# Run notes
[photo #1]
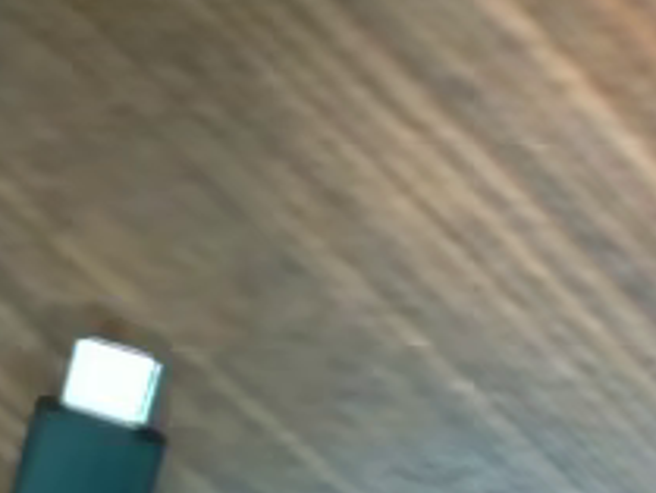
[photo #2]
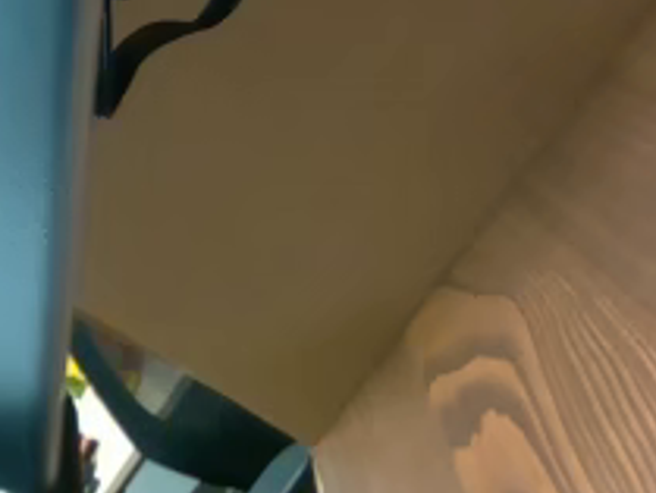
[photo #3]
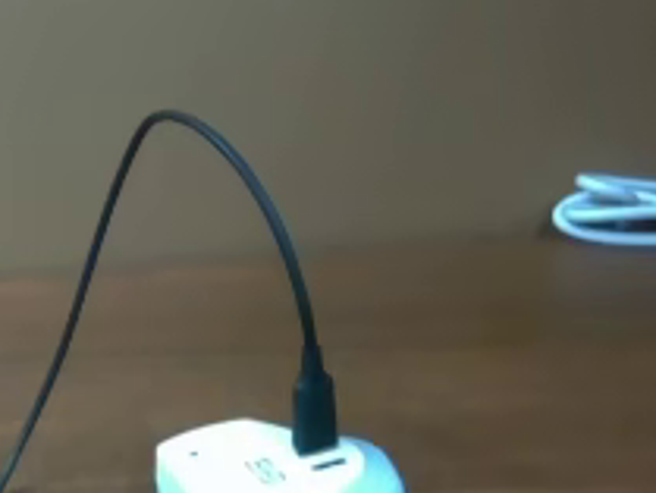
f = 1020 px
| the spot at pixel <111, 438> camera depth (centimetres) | 45.0 |
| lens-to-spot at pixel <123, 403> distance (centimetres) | 47.9 |
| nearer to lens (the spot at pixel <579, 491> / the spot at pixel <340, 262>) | spot at pixel <579, 491> |
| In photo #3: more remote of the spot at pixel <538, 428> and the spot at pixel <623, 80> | spot at pixel <623, 80> |
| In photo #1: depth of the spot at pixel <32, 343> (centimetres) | 9.1 |
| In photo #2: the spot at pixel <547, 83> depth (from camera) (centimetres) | 87.4 |
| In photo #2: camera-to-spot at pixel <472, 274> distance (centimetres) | 88.4 |
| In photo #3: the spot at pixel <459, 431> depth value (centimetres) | 47.0 |
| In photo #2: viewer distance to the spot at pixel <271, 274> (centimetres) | 90.5 |
